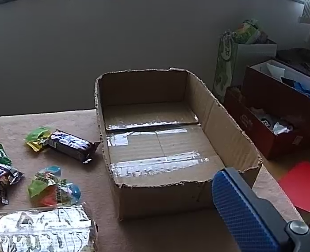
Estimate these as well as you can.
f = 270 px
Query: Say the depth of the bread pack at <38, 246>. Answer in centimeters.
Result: 21.2
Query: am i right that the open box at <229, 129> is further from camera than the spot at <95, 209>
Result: yes
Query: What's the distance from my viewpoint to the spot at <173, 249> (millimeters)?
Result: 265
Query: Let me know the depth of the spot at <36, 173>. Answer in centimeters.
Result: 32.4
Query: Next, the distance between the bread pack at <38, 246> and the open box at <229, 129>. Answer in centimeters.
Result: 27.1
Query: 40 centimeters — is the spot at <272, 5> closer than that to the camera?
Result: no
